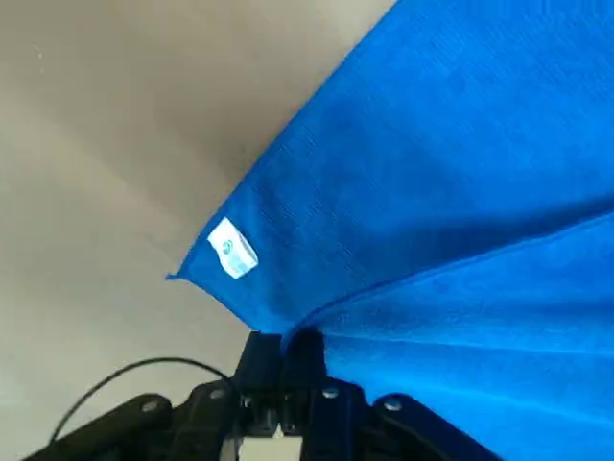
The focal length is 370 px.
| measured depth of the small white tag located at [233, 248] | 238 mm |
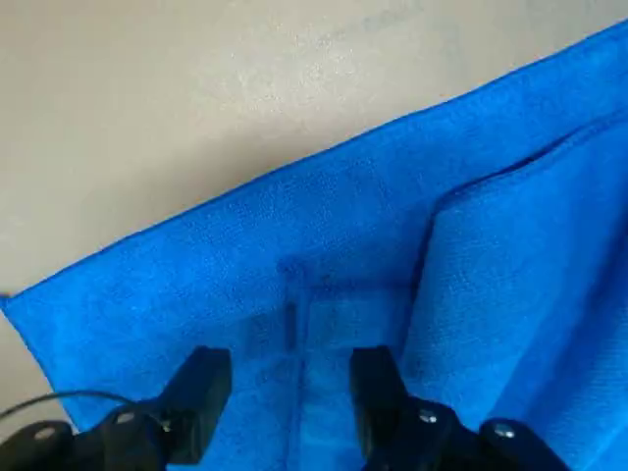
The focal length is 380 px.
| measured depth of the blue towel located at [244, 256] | 166 mm |
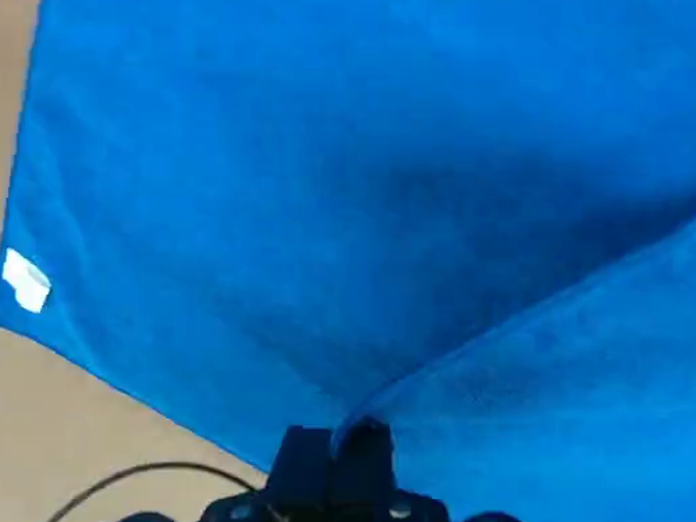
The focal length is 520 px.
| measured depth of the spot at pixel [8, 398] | 360 mm |
